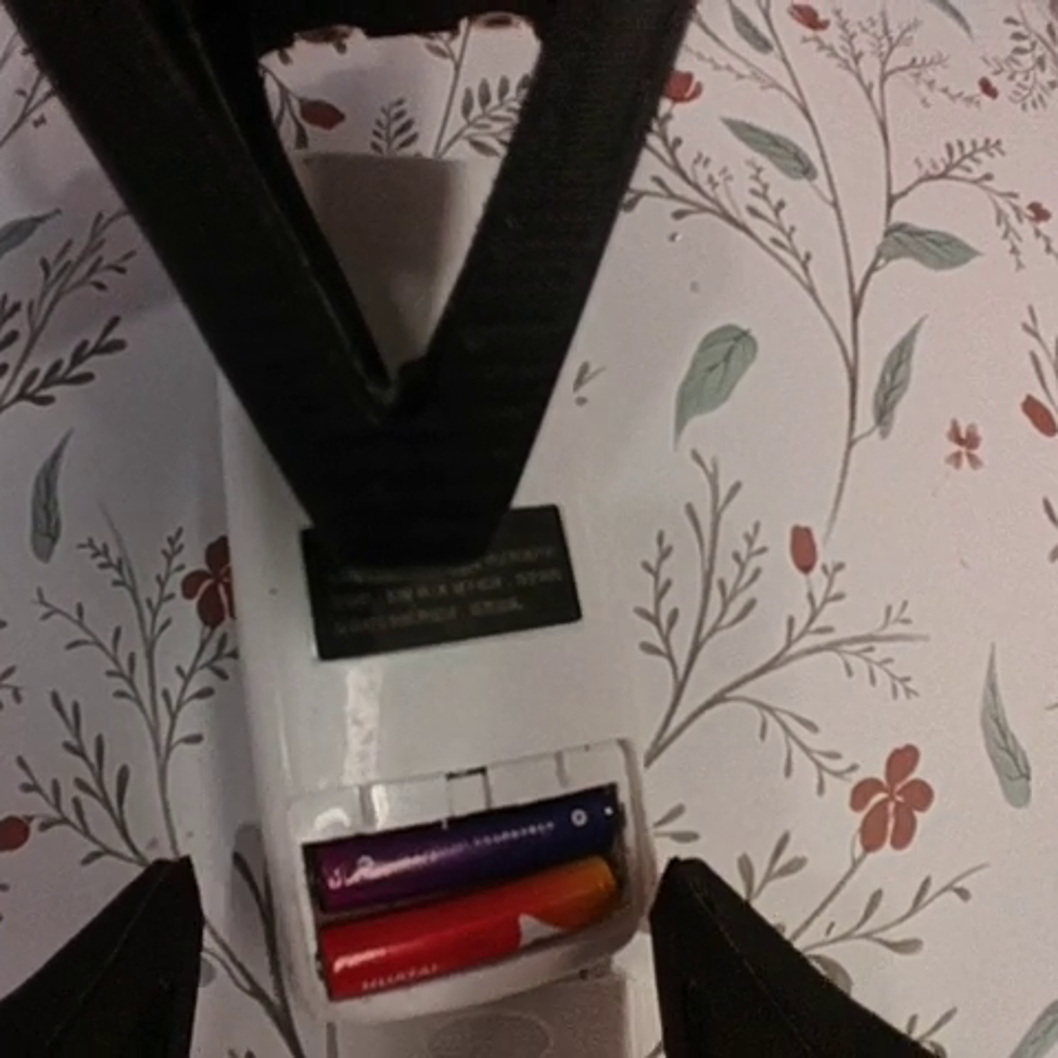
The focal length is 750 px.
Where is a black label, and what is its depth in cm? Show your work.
Pixel: (371, 611)
Opposite edges: (312, 597), (569, 560)
Apparent size = sqrt((569 - 312)**2 + (597 - 560)**2) = 260 px
Actual size ~ 3.6 cm
Depth = focal length * actual size / apparent size = 750 * 3.6 / 260 = 10.4 cm
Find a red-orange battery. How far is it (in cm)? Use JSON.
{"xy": [380, 953], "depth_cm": 8.7}
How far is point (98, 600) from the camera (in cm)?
12.4
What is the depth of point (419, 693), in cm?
9.7
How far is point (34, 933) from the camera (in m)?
0.109
